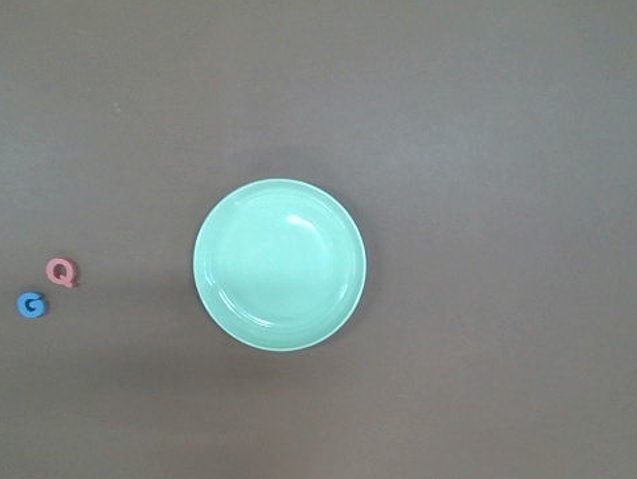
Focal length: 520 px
- depth of the pale mint green round plate seen at (277, 251)
Answer in centimeters. Round it.
= 61
- What does the pale mint green round plate seen at (277, 251) measure across? Answer in centimeters. Round it.
= 20
